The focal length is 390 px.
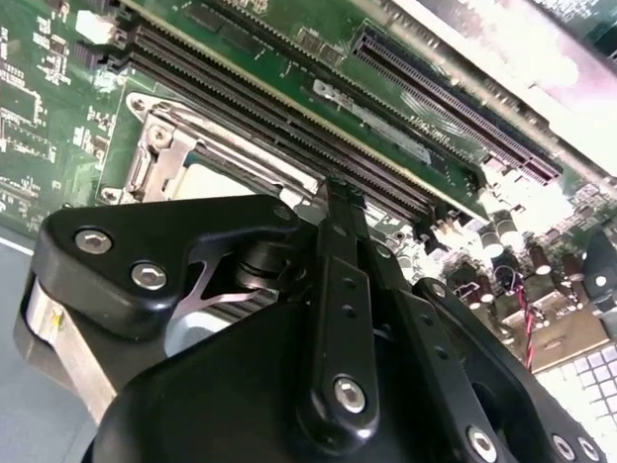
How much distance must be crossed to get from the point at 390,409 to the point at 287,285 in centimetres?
4.6

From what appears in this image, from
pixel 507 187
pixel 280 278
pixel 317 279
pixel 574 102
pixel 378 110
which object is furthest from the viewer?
pixel 507 187

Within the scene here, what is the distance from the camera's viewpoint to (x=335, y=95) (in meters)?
0.13

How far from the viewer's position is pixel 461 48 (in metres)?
0.06

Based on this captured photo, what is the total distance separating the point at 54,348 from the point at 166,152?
3.95 inches

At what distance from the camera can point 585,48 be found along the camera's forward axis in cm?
6.2

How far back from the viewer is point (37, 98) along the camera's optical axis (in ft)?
0.52

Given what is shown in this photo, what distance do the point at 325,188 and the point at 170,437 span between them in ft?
0.35

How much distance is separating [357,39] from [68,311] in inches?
4.23

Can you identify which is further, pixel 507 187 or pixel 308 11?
pixel 507 187

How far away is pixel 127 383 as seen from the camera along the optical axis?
58 millimetres

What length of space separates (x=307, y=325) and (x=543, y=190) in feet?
0.42

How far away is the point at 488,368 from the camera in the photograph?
0.10 metres

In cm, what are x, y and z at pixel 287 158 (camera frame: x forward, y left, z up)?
(16.3, 0.9, 3.0)

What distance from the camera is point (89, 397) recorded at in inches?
2.70

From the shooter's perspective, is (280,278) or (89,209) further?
(280,278)

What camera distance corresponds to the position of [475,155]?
0.15 metres

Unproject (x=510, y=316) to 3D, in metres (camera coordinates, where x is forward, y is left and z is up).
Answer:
(0.192, -0.099, -0.041)

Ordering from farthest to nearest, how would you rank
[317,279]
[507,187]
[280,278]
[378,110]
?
[507,187] → [378,110] → [280,278] → [317,279]

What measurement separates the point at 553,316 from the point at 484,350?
0.12 meters

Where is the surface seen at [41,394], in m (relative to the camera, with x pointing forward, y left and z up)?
(0.181, 0.125, -0.076)

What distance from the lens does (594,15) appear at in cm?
11.4

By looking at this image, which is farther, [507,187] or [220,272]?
[507,187]
